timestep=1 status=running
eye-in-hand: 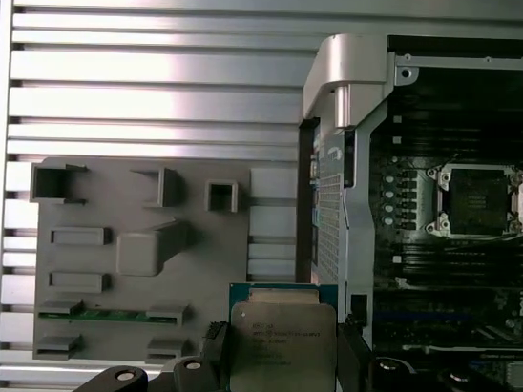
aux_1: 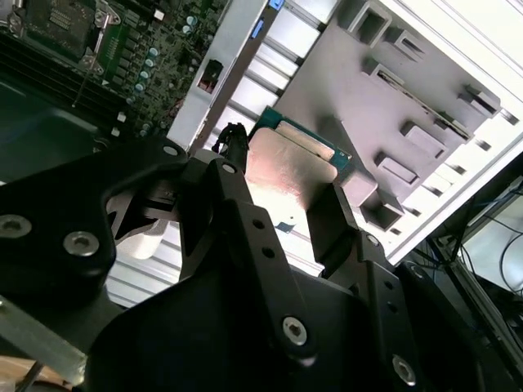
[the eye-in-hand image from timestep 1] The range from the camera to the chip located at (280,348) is 15.3cm.
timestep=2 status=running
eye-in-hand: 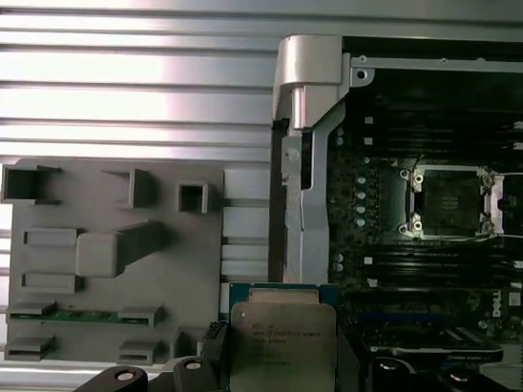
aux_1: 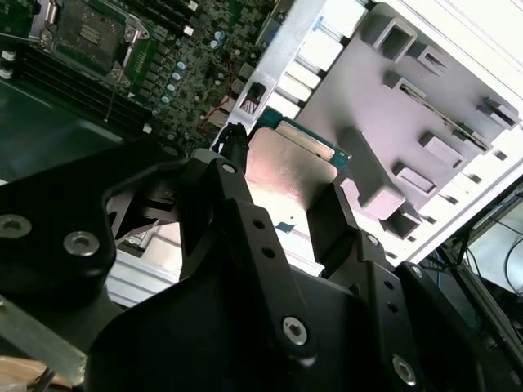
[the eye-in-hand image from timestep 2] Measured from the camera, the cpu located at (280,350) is 15.3cm away.
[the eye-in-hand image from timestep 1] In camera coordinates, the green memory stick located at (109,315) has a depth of 37.5cm.
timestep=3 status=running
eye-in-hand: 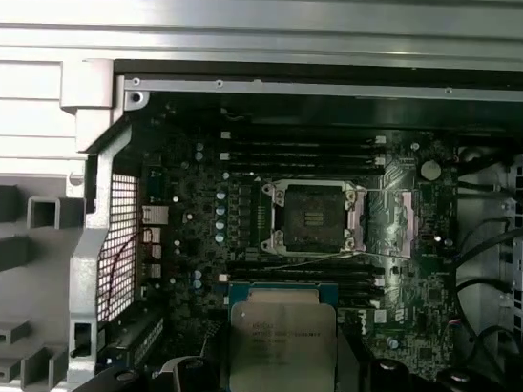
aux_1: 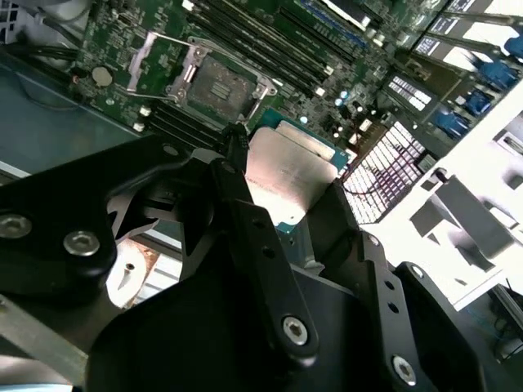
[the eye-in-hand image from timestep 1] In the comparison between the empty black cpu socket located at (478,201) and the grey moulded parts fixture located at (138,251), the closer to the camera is the grey moulded parts fixture.
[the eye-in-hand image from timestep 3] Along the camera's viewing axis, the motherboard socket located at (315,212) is 37.3cm out.
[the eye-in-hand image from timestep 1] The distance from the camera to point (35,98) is 39.8cm.
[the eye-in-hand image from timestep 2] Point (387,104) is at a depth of 36.6cm.
